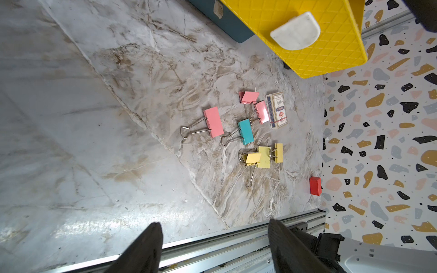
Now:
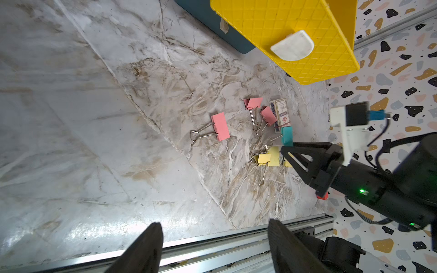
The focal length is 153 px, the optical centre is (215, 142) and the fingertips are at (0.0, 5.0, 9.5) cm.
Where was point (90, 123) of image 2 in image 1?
[61, 118]
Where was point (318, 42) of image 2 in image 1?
[324, 29]
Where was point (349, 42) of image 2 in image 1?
[359, 29]
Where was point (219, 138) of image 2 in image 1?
[212, 134]
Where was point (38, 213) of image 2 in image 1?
[1, 222]
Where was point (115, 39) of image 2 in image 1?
[90, 19]
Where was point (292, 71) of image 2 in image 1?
[293, 63]
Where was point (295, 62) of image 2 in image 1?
[297, 52]
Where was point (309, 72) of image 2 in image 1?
[311, 64]
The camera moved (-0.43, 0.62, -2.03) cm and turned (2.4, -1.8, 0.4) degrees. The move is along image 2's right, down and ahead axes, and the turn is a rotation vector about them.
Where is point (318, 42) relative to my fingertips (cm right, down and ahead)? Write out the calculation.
In image 1: (324, 29)
Lens distortion: small
Corrected for the turn = (324, 29) rotated by (-2.4, 1.8, -0.4) degrees = (327, 35)
Shift in x = 327 - 318 = 9 px, too small to triangulate
Estimated depth ≈ 15.7 cm
Right of the camera ≈ 10.5 cm
Down from the camera ≈ -9.5 cm
From the fingertips = (right, down, depth) - fingertips = (10.5, -9.5, 15.7) - (0.0, 5.0, 9.5) = (10.5, -14.5, 6.2) cm
Between the fingers? no
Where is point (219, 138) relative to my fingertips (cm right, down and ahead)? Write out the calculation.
In image 1: (212, 134)
Lens distortion: small
Corrected for the turn = (212, 134) rotated by (-2.4, 1.8, -0.4) degrees = (217, 140)
Shift in x = 217 - 219 = -2 px, too small to triangulate
Estimated depth ≈ 30.6 cm
Right of the camera = (x - centre x) * depth / focal length = (219 - 215) * 30.6 / 153 = 0.8 cm
Down from the camera = (y - centre y) * depth / focal length = (138 - 142) * 30.6 / 153 = -0.8 cm
From the fingertips = (right, down, depth) - fingertips = (0.8, -0.8, 30.6) - (0.0, 5.0, 9.5) = (0.8, -5.8, 21.1) cm
Between the fingers? no
